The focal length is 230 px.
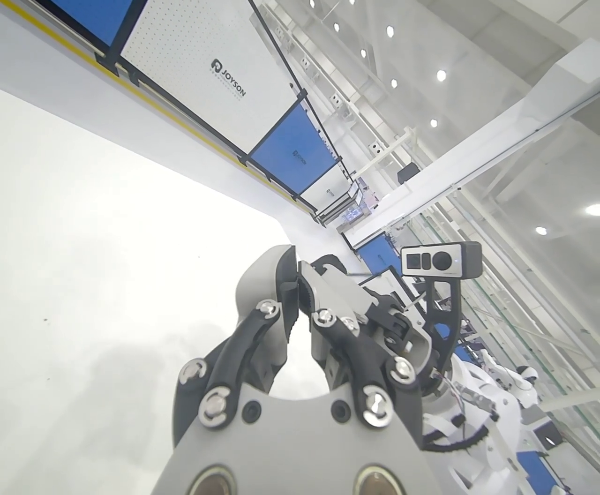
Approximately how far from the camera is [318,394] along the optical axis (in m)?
0.417

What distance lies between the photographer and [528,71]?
2104 mm

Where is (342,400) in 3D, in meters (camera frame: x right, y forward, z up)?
(0.014, 0.062, -0.040)

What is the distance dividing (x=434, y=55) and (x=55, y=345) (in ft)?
15.425

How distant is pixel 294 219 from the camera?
3.101m

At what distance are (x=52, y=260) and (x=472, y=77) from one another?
14.308 feet

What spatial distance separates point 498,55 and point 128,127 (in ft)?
12.606

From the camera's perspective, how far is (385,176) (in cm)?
443.7

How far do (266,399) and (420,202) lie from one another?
3763mm

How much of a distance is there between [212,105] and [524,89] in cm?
337.0

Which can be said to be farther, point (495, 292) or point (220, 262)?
point (495, 292)

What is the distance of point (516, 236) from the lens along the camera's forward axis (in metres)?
3.635

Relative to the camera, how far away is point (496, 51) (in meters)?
2.273

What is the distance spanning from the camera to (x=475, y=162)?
2645mm

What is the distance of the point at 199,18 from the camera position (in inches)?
54.35

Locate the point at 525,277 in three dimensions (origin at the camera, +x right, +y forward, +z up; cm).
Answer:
(409.4, 369.3, -26.9)

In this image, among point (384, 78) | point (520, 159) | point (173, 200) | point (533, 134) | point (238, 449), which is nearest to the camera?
point (238, 449)

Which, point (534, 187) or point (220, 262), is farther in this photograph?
point (534, 187)

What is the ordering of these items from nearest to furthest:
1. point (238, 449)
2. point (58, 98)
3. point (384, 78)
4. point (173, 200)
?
point (238, 449) < point (173, 200) < point (58, 98) < point (384, 78)

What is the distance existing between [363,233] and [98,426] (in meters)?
4.060

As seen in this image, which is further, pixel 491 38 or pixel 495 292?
pixel 495 292

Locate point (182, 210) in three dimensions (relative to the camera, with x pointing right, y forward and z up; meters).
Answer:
(-0.215, 0.401, 0.097)

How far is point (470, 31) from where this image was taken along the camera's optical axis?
93.18 inches
